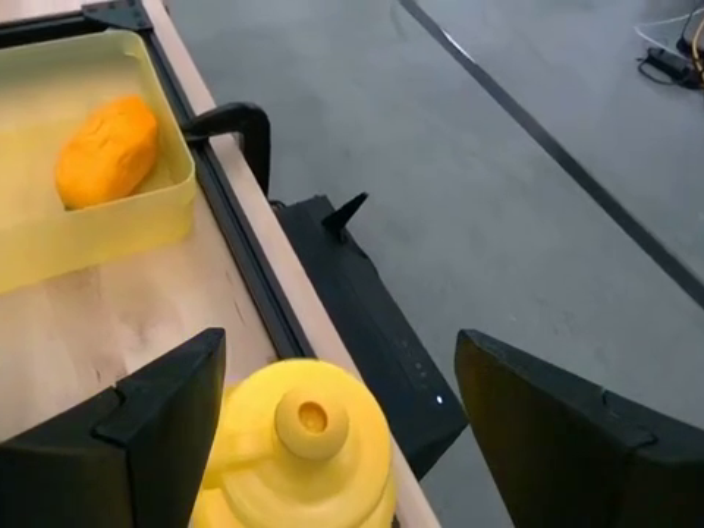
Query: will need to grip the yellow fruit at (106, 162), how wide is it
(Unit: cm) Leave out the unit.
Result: 5.8
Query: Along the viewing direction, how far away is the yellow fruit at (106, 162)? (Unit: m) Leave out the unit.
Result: 0.350
